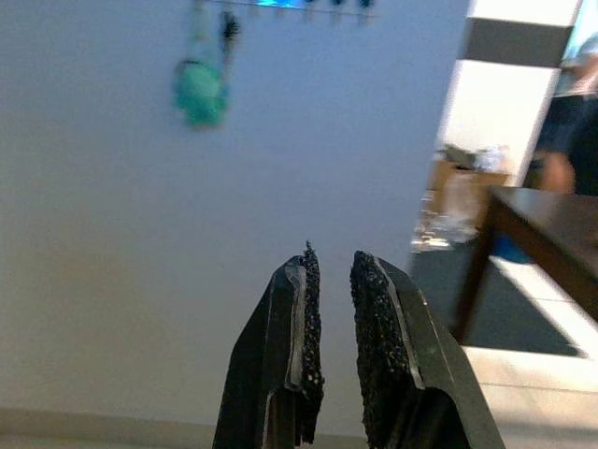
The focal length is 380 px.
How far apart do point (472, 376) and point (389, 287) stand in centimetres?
2.5

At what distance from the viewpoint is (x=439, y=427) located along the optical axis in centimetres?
6.5

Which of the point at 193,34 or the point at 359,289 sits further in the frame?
the point at 193,34

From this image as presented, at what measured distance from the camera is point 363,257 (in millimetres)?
101

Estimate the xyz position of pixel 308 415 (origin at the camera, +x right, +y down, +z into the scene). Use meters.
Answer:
(0.002, 0.037, 0.071)

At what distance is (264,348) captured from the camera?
73mm

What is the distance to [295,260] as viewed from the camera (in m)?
0.100

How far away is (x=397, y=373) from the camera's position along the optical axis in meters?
0.069

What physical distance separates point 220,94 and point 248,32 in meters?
0.093

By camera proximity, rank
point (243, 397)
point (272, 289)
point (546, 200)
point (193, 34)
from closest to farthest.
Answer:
point (243, 397) < point (272, 289) < point (193, 34) < point (546, 200)

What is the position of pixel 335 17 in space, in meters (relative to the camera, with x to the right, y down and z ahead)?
(0.050, -0.279, 0.518)

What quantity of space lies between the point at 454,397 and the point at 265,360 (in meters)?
0.034

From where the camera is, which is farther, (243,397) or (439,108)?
(439,108)

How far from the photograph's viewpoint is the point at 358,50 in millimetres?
531

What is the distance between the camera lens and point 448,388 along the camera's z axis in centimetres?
6.6

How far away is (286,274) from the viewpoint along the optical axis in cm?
9.2

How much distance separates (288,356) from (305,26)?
1.761ft

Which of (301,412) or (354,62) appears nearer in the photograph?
(301,412)

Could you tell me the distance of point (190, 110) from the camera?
551mm

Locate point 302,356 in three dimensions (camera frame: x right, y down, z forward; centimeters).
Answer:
(0.1, 2.6, 7.1)

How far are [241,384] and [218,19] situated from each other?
54.8cm

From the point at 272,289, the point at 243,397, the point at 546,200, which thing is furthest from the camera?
the point at 546,200

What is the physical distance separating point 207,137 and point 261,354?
1.751 feet
